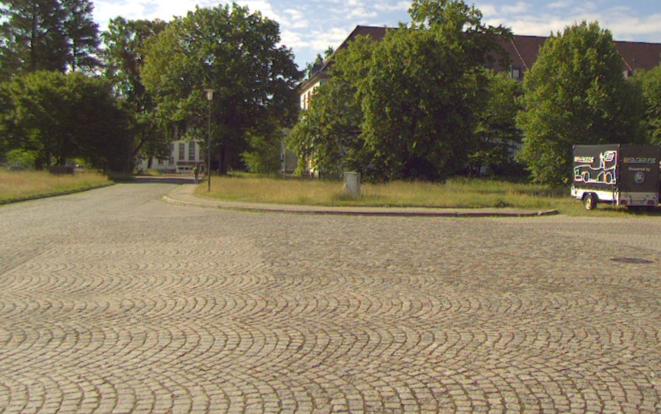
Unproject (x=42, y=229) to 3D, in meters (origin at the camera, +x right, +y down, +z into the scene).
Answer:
(-6.38, 0.47, 14.96)

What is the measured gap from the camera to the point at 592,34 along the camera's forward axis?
168 ft

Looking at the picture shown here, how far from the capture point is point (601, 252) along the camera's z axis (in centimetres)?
1185

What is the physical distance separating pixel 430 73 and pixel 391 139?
20.9ft

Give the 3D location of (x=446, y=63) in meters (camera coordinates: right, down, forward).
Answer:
(8.13, -9.60, 45.88)

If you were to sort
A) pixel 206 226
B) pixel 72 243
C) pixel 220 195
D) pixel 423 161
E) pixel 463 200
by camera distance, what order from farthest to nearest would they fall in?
1. pixel 423 161
2. pixel 220 195
3. pixel 463 200
4. pixel 206 226
5. pixel 72 243

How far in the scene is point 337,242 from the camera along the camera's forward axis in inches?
507

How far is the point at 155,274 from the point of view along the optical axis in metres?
8.98

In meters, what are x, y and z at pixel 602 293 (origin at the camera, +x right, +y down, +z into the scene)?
(3.24, 0.98, 7.97)

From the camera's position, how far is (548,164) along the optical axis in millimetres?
49274

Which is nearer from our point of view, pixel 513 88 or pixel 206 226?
pixel 206 226

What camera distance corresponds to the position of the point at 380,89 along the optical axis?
141 ft

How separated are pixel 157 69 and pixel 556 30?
4263 centimetres

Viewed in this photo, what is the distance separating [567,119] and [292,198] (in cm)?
3343

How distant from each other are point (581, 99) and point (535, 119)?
371 centimetres

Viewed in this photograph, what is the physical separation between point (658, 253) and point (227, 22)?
62021mm

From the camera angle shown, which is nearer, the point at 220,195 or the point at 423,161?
the point at 220,195

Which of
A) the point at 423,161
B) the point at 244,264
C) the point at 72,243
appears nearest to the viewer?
the point at 244,264

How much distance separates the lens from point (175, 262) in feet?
32.7

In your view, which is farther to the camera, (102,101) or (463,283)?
(102,101)

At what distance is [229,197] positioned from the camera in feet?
94.4

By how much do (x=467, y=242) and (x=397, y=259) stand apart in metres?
2.78

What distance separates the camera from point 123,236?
44.2 feet
